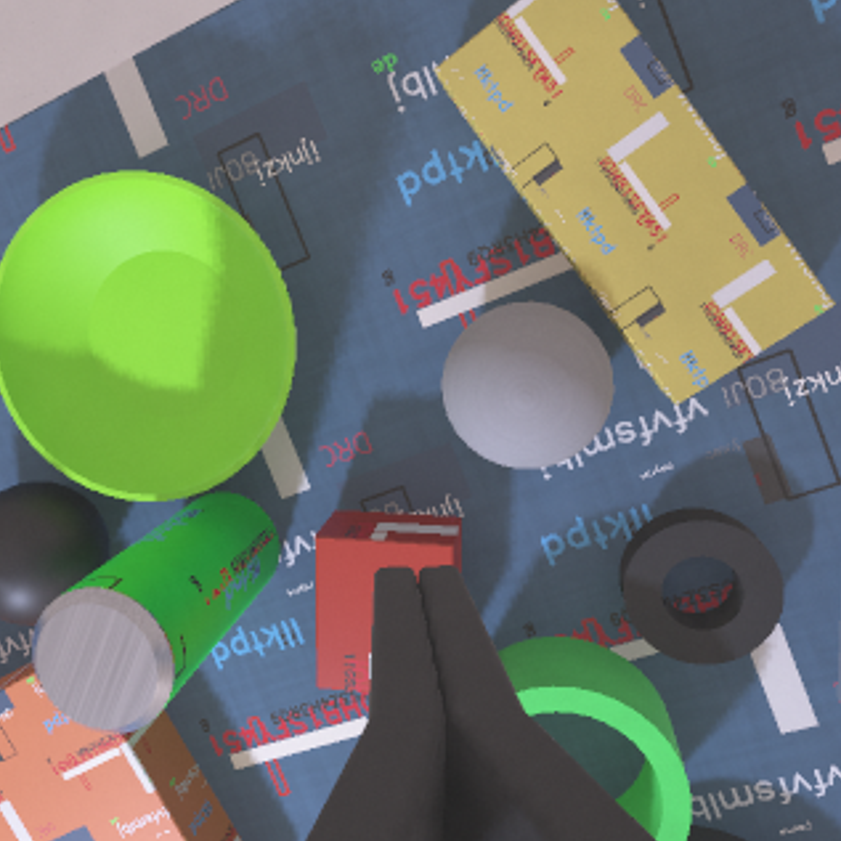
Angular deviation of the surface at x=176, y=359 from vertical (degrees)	90
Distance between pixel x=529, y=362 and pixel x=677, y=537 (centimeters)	10.8
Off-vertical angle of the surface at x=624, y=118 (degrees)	90
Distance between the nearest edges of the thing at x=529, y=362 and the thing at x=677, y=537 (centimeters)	5.1
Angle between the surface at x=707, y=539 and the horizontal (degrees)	0
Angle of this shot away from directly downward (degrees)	13
